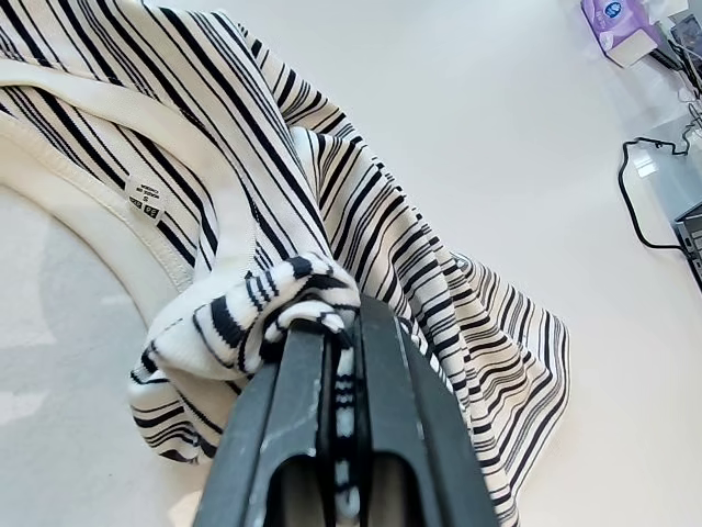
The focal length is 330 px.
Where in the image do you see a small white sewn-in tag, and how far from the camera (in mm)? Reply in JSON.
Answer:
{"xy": [143, 195], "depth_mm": 132}

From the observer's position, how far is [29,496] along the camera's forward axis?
0.10m

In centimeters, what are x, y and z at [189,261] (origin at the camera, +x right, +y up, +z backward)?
(-6.4, 0.9, -13.3)

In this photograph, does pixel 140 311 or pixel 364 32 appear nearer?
pixel 140 311

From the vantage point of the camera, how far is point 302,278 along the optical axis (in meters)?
0.07

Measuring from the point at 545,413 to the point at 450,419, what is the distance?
0.20 meters

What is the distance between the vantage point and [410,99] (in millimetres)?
256

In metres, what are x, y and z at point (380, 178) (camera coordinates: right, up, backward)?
(0.013, 0.046, -0.147)

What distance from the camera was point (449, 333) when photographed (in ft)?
0.45

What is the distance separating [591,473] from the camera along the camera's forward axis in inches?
9.34

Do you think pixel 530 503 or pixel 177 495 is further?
pixel 530 503

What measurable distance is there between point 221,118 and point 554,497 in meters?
0.28

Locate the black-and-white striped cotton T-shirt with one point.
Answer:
[362, 220]

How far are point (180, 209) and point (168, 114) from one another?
0.04 metres

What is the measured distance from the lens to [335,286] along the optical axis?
0.08m

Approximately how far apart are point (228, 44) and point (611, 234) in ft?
1.39

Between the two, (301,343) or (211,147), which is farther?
(211,147)

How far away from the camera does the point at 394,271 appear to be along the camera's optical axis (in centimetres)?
13.8

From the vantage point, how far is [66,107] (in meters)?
0.13
